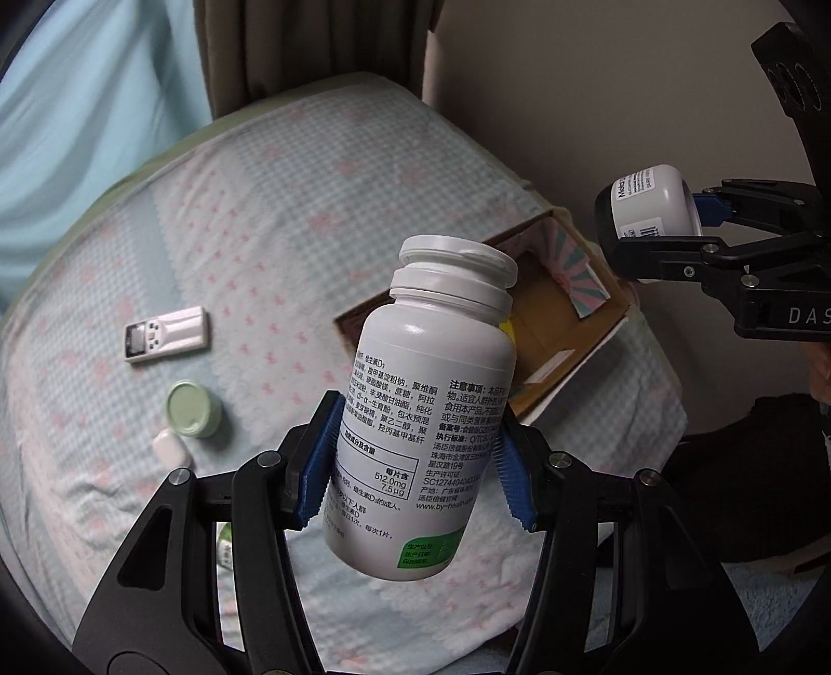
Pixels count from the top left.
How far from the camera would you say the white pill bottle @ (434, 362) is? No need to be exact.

~3 in

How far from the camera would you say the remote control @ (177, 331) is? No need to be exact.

~14 in

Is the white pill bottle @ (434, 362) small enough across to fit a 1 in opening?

no

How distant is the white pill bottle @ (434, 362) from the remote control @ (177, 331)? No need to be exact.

~17 in

